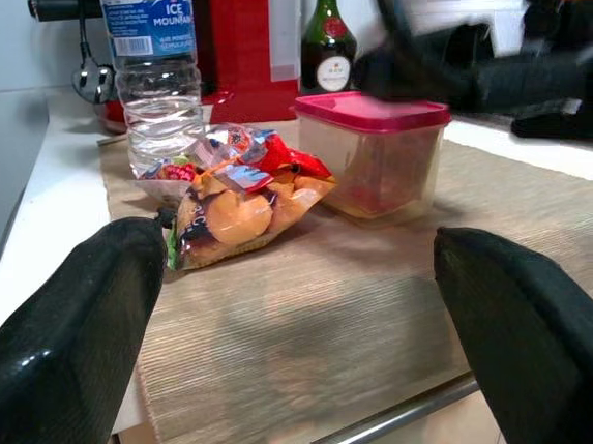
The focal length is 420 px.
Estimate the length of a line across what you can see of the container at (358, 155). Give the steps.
True size ≈ 9.0 cm
Opposite edges: (300, 147), (436, 166)
Apparent size = √((436 - 300)² + (166 - 147)²) = 137 px
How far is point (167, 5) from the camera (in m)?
0.28
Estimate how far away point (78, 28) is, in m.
0.60
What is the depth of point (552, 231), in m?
0.24
